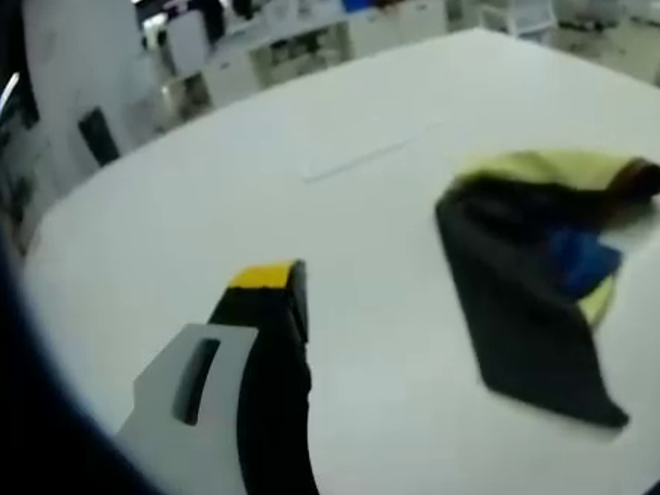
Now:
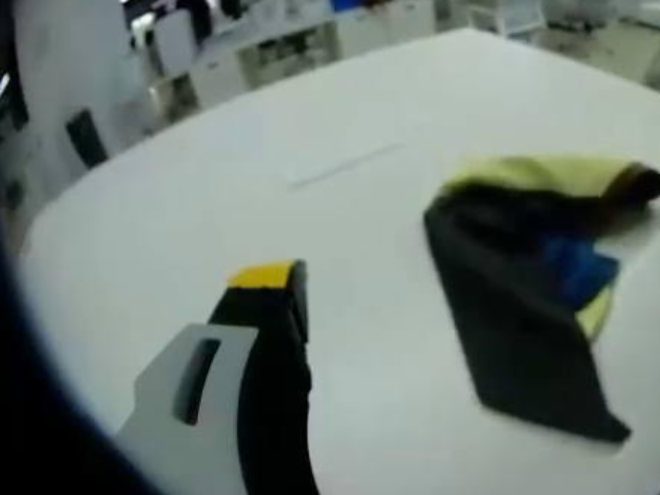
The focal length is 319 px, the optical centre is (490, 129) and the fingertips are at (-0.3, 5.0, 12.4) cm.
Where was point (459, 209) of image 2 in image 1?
[470, 201]
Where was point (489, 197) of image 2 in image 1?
[499, 190]
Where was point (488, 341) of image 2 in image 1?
[496, 331]
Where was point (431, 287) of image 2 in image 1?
[441, 278]
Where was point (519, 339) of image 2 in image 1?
[525, 327]
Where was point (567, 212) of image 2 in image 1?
[572, 205]
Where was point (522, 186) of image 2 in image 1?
[529, 180]
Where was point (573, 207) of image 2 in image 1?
[578, 200]
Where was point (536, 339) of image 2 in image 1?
[544, 331]
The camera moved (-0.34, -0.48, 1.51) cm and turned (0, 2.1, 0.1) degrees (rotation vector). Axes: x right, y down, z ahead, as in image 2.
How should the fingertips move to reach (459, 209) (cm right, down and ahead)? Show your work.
In image 1: (470, 201)
Lens distortion: small
With the camera's turn undone = (470, 201) rotated by (0, -2.1, -0.1) degrees = (458, 201)
Shift in y = 201 - 209 = -8 px, too small to triangulate
Depth by eye ≈ 33.1 cm
Right of the camera = (x - centre x) * depth / focal length = (459 - 490) * 33.1 / 319 = -3.2 cm
Down from the camera = (y - centre y) * depth / focal length = (209 - 129) * 33.1 / 319 = 8.3 cm
Offset = (right, down, depth) - fingertips = (-3.2, 8.3, 33.1) - (-0.3, 5.0, 12.4) = (-2.9, 3.3, 20.7) cm
Between the fingers? no
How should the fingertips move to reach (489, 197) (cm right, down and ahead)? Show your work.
In image 1: (499, 190)
Lens distortion: small
With the camera's turn undone = (499, 190) rotated by (0, -2.1, -0.1) degrees = (487, 190)
Shift in y = 190 - 197 = -7 px, too small to triangulate
Depth by eye ≈ 34.6 cm
Right of the camera = (x - centre x) * depth / focal length = (489 - 490) * 34.6 / 319 = -0.1 cm
Down from the camera = (y - centre y) * depth / focal length = (197 - 129) * 34.6 / 319 = 7.4 cm
Offset = (right, down, depth) - fingertips = (-0.1, 7.4, 34.6) - (-0.3, 5.0, 12.4) = (0.2, 2.4, 22.2) cm
Between the fingers? no
